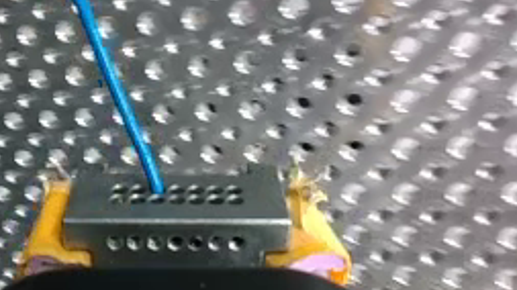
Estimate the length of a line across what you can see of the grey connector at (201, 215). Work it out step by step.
Real size ~ 4.4 cm
Opposite edges: (64, 215), (289, 215)
Size in pixels = 289 - 64 = 225 px
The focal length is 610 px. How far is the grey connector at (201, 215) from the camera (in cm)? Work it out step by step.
Depth = focal length * real size / size in pixels = 610 * 4.4 / 225 = 11.9 cm
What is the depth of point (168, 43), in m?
0.253
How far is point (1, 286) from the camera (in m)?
0.352
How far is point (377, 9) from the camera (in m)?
0.222
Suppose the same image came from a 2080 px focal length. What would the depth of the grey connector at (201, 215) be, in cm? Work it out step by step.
Depth = focal length * real size / size in pixels = 2080 * 4.4 / 225 = 40.7 cm
